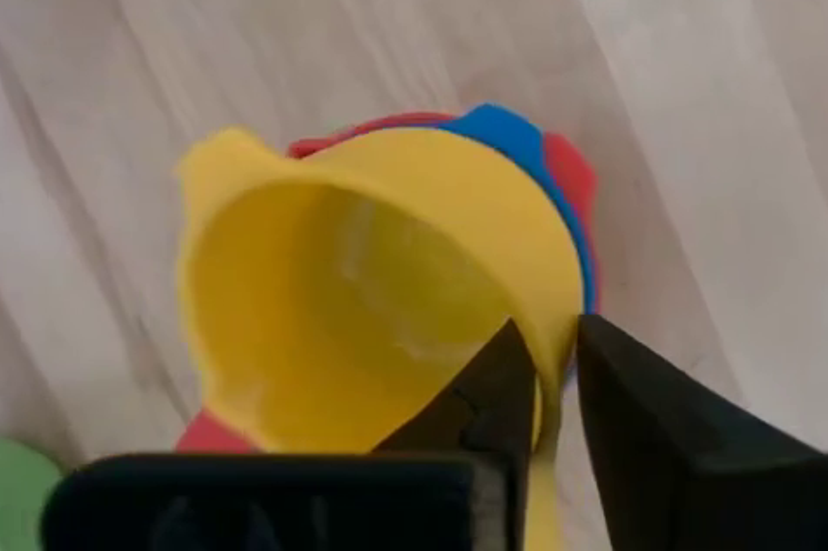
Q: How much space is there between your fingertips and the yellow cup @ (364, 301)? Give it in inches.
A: 2.3
